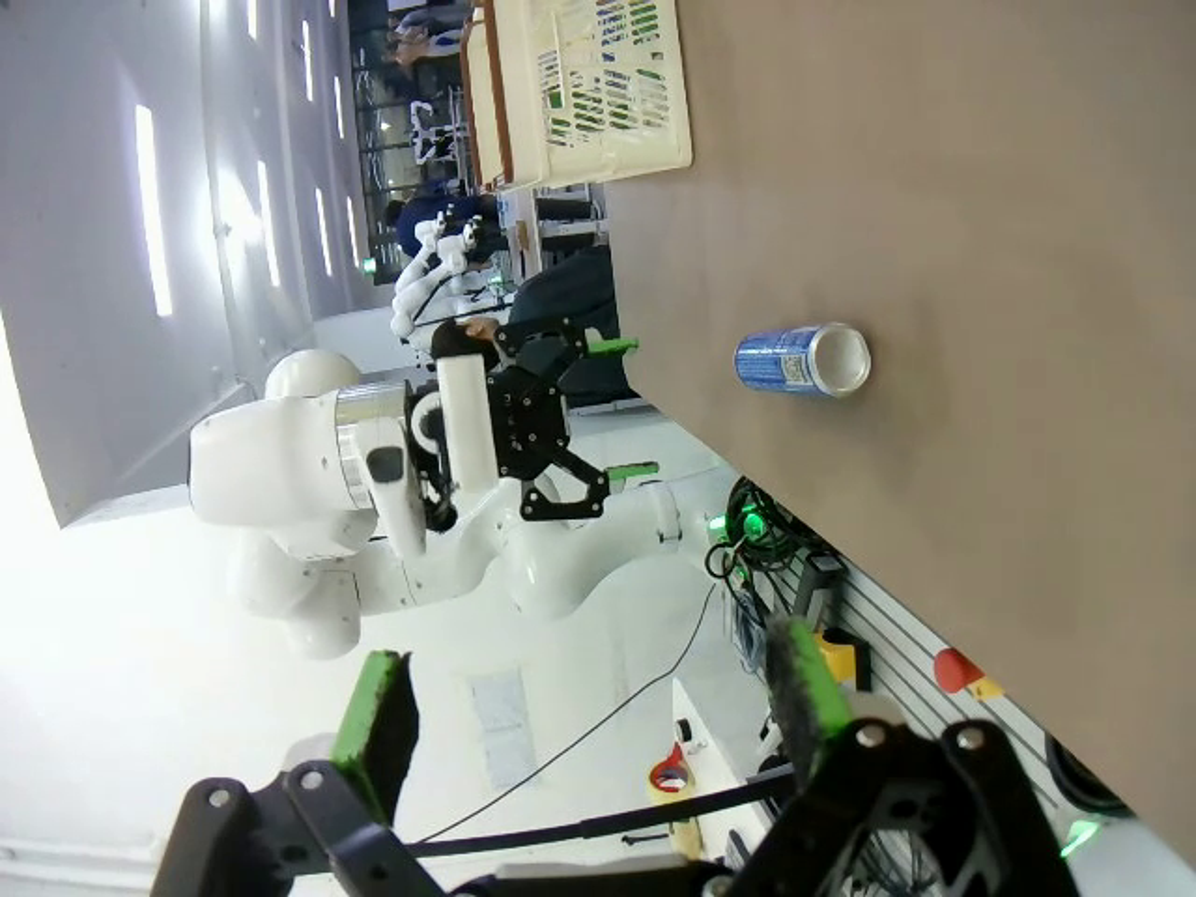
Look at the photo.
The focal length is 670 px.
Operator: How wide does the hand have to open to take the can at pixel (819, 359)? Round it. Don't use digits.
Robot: five centimetres
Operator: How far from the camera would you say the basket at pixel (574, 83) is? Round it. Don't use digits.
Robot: sixty-two centimetres
